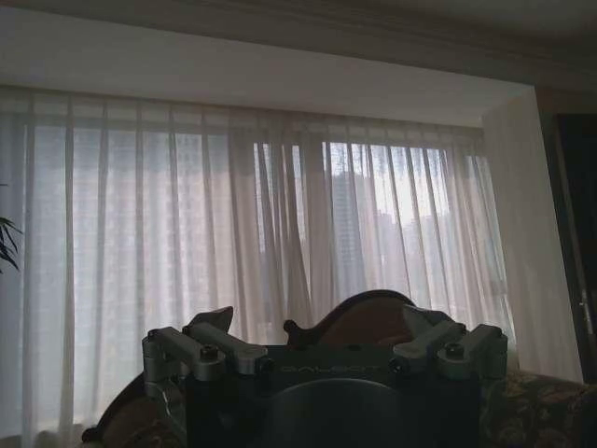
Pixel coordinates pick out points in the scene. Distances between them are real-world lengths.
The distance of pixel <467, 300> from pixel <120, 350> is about 260 cm.
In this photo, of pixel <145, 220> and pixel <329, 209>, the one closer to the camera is pixel <145, 220>.
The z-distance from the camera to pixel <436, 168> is 314 cm.
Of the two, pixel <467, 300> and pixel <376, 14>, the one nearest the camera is pixel <376, 14>.
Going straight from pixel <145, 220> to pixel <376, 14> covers 175 cm.
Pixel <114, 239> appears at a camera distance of 218 cm.
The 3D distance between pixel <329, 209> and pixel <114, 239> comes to 145 cm.
